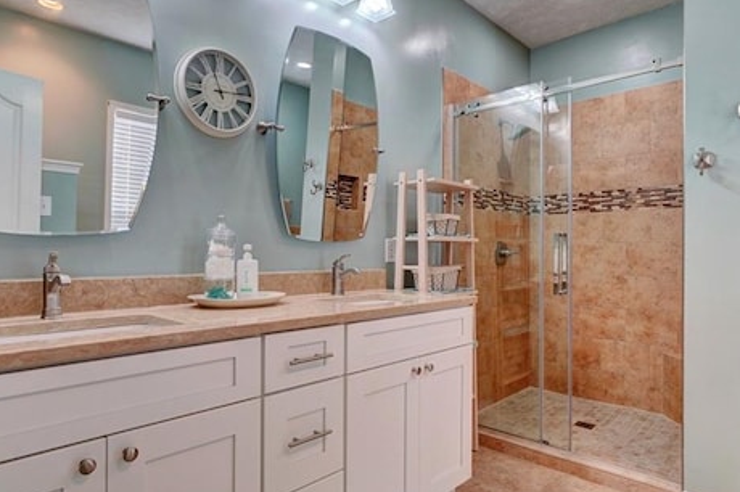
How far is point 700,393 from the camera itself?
186 centimetres

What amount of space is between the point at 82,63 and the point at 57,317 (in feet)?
2.51

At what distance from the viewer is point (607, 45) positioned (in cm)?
317

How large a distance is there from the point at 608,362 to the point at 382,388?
7.58 feet

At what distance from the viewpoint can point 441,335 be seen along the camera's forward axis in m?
1.75

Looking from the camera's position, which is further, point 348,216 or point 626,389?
point 626,389

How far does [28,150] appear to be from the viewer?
125 centimetres

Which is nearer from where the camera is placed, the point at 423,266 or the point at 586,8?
the point at 423,266

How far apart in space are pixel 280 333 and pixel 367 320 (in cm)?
34

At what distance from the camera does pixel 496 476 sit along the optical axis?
2180 mm

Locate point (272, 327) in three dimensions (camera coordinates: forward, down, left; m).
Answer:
(1.18, 0.22, 0.26)

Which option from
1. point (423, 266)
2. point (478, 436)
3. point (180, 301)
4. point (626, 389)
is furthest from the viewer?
point (626, 389)

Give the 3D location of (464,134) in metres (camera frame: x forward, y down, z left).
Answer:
(2.78, -0.70, -0.59)

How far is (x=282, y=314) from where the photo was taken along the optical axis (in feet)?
4.28

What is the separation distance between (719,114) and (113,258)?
238 cm

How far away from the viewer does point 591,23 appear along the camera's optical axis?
10.3 ft

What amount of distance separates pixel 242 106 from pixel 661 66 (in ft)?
6.47

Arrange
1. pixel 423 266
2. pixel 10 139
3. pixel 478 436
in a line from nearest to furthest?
1. pixel 10 139
2. pixel 423 266
3. pixel 478 436

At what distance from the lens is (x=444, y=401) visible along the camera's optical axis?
1.75 metres

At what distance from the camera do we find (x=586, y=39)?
327 cm

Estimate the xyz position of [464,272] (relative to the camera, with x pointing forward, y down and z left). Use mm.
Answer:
(2560, 154, -545)

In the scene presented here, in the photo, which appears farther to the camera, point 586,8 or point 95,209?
point 586,8

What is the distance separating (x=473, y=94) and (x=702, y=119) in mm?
1343
